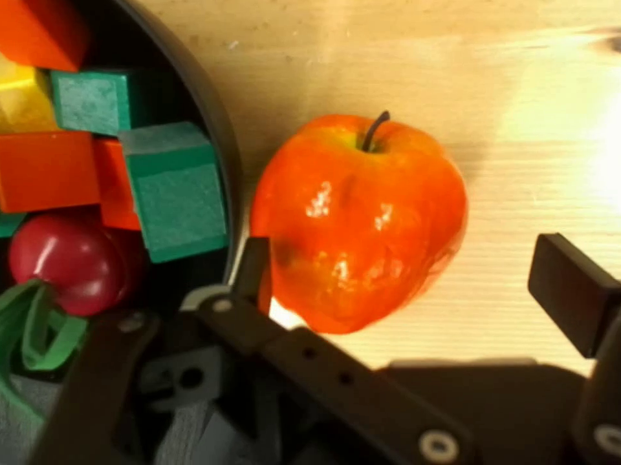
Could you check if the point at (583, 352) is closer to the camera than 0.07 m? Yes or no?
no

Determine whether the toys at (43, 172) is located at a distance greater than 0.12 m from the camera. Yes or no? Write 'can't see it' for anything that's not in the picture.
yes

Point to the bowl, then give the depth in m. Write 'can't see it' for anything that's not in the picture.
(218, 123), 0.19 m

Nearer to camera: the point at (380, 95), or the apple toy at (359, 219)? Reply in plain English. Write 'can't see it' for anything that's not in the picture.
The apple toy at (359, 219), by the look of it.

